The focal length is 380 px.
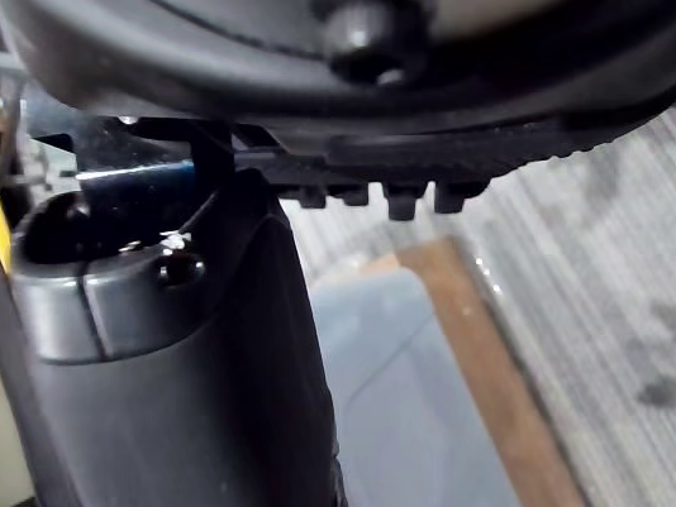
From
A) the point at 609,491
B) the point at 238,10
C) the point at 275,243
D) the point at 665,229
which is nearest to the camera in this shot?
the point at 238,10

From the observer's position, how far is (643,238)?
540 mm

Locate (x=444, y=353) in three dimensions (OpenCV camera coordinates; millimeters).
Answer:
(151, 142, 548)

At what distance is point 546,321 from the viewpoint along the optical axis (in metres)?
0.663

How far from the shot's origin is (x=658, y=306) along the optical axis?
55.7cm

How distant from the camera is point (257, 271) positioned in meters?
0.061

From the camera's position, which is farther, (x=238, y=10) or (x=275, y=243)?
(x=275, y=243)

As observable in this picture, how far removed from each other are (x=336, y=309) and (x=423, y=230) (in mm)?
303

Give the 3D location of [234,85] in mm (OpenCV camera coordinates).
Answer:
(-13, -21, 47)

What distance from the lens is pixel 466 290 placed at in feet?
2.255

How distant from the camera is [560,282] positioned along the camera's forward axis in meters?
0.626

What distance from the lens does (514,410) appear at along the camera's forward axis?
67.5 centimetres

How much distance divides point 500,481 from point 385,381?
0.958 feet

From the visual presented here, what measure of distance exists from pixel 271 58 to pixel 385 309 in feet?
1.421

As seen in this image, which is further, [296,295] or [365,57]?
[296,295]

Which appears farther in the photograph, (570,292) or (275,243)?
(570,292)

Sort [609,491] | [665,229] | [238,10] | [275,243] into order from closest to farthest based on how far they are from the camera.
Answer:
[238,10] < [275,243] < [665,229] < [609,491]

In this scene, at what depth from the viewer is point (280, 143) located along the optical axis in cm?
6.4

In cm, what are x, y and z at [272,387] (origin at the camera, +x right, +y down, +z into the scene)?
(-1.1, 2.2, 6.3)

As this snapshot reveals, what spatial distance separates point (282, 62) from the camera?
0.046 meters

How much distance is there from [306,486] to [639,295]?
0.668 meters

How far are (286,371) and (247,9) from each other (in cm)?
5.4

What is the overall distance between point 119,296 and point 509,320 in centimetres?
74.9
